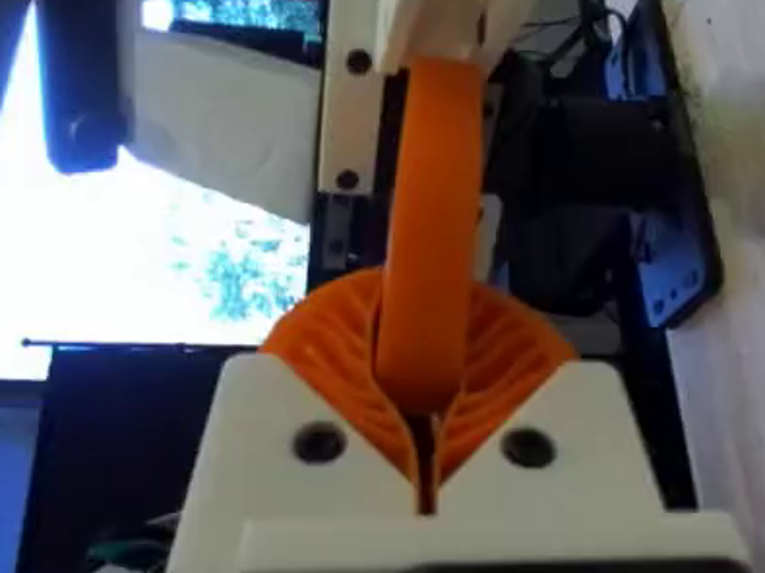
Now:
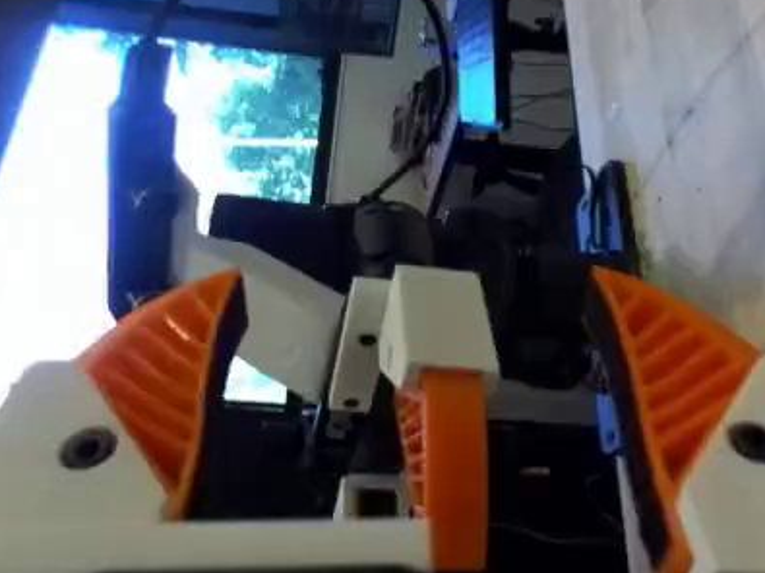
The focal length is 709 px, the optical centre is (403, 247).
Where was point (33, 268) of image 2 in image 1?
[38, 228]
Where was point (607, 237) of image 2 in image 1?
[644, 83]
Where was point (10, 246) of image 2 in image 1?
[12, 208]
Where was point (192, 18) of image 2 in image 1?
out of view
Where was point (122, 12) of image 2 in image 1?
out of view
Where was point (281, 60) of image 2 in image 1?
[276, 4]
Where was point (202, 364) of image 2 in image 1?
on the gripper
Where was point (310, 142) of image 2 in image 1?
hidden
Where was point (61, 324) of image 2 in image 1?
[69, 283]
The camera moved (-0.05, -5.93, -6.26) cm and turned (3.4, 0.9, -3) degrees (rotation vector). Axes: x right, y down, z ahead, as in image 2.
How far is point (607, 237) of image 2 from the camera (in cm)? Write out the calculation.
Same point in image 1: (644, 83)
Lens distortion: small
Without the rotation = (644, 83) rotated by (-3.4, -0.9, 3) degrees = (636, 140)
Parallax in y = 140 - 237 = -97 px
Pixels from centre = 140 - 247 = -107 px
Depth = (focal length * move down - pixels from centre * move ahead) / parallax = (709 * (-5.93) - (-107) * (-6.26)) / (-97) = (-4204.37 - 669.82) / (-97) = -4874.19 / (-97) = 50.2 cm
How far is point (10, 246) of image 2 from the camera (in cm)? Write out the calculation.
Same point in image 1: (12, 208)
Lens distortion: small
Without the rotation = (12, 208) rotated by (-3.4, -0.9, 3) degrees = (0, 229)
Parallax in y = 229 - 246 = -17 px
Pixels from centre = 229 - 247 = -18 px
Depth = (focal length * move down - pixels from centre * move ahead) / parallax = (709 * (-5.93) - (-18) * (-6.26)) / (-17) = (-4204.37 - 112.68) / (-17) = -4317.05 / (-17) = 253.9 cm
